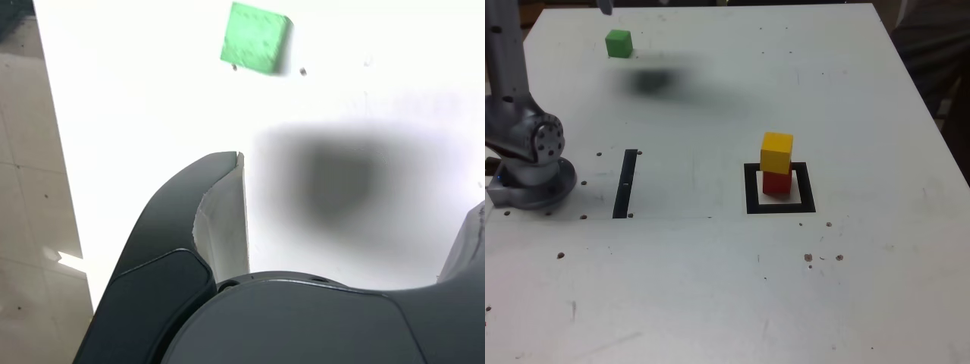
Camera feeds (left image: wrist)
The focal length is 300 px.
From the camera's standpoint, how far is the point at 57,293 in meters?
1.699

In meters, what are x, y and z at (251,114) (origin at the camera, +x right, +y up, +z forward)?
(0.011, 0.061, 0.266)

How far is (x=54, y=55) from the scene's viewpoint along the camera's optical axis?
0.294 meters

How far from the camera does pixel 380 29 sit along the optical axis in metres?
0.218

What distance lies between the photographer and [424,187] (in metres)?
0.252

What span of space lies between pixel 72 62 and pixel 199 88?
13.6 cm

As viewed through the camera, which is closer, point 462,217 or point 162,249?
point 162,249

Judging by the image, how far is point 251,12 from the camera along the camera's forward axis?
201mm

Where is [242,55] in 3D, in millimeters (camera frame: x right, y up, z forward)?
(2, 91, 211)

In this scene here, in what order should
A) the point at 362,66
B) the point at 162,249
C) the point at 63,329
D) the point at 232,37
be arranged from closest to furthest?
1. the point at 162,249
2. the point at 232,37
3. the point at 362,66
4. the point at 63,329

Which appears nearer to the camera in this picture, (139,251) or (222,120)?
(139,251)

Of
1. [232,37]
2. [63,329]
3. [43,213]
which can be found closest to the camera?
[232,37]

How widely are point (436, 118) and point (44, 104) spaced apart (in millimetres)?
1438

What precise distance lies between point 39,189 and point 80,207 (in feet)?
4.345

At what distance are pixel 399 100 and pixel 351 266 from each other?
6.51 inches

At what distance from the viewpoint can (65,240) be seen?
151.7 centimetres

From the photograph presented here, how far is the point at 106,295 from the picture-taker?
2.65 inches

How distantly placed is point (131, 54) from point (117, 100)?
4.7 centimetres

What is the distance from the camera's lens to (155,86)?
0.279m

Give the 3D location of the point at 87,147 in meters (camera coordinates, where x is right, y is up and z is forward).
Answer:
(-0.169, 0.039, 0.326)

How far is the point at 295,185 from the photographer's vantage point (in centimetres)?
28.1

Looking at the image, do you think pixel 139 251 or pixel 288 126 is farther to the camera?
pixel 288 126

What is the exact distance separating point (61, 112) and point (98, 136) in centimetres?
4.9
